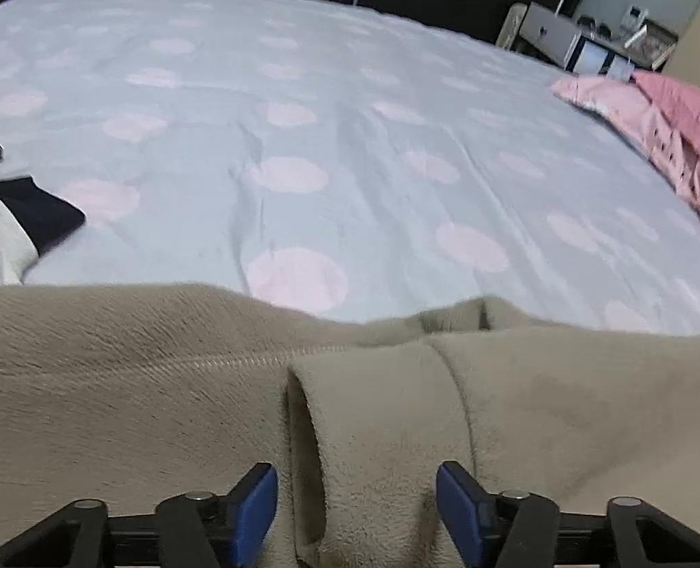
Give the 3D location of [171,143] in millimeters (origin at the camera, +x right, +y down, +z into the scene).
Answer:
(-177, -144, 473)

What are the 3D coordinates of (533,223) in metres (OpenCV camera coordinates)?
(0.206, -0.072, 0.543)

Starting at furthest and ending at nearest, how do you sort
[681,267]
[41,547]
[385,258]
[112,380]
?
[681,267] → [385,258] → [112,380] → [41,547]

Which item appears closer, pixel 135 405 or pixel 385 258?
pixel 135 405

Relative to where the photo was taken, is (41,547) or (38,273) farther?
(38,273)

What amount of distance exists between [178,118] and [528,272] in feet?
1.320

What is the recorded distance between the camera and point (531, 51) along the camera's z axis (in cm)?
176.7

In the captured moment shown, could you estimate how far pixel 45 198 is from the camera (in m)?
0.348

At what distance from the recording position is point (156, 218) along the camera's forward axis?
14.87 inches

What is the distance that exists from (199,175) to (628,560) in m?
0.438

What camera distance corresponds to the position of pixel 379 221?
45.3 centimetres

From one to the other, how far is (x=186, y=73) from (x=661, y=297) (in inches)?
26.10

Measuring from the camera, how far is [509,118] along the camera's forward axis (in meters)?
0.809

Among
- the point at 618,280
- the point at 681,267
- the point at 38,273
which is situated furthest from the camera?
the point at 681,267

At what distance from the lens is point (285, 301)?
1.122 feet

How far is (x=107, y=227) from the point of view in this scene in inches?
14.01

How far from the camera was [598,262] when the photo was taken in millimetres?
522

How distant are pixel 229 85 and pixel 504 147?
39.2 centimetres

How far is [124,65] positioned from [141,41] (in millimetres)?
123

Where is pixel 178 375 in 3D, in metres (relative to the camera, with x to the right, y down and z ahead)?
(-0.061, 0.031, 0.171)

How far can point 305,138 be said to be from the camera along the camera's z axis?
54.3 centimetres

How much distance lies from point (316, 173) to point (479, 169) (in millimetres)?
231

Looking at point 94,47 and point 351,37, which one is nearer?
point 94,47
